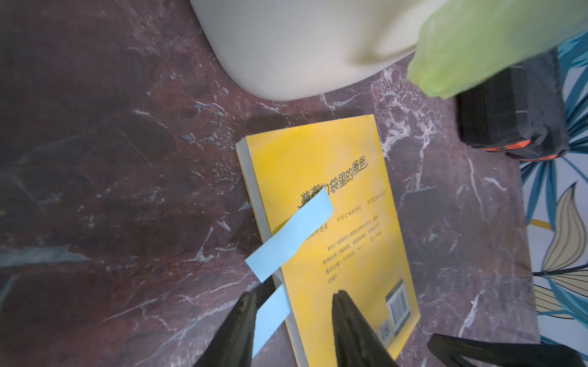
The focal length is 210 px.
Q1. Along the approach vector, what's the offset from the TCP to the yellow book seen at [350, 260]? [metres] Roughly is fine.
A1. That'd be 0.06 m.

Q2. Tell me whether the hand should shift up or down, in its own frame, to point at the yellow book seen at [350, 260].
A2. Move down.

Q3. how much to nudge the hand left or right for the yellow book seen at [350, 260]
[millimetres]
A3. From here, 47 mm to the right.

